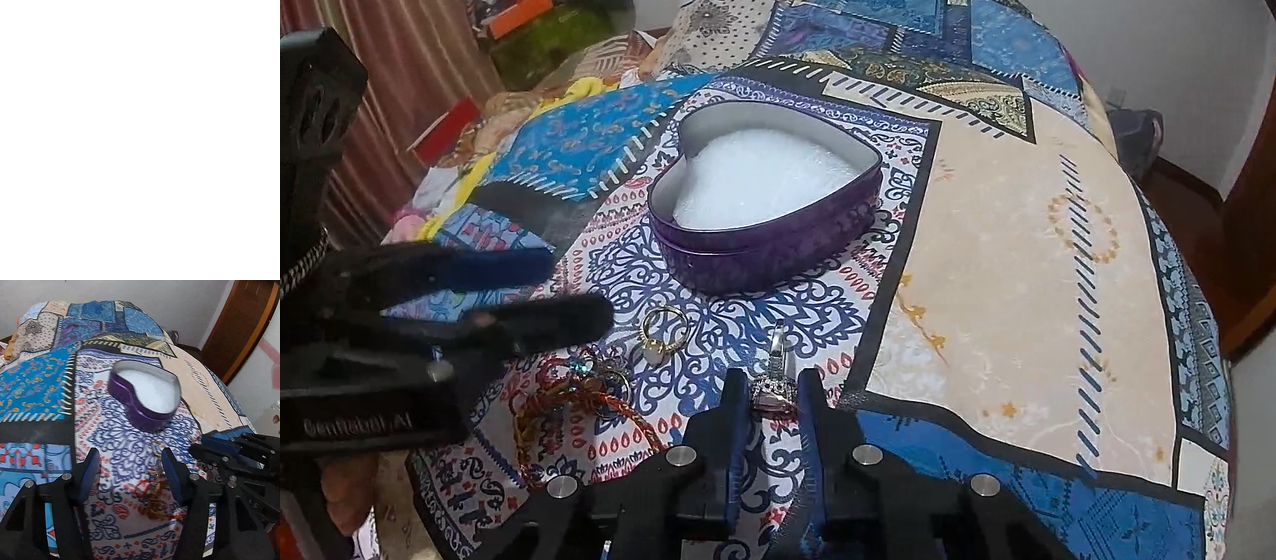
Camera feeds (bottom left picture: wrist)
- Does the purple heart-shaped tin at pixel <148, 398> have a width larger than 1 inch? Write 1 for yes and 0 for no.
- 1
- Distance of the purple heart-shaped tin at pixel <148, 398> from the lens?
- 15.7 centimetres
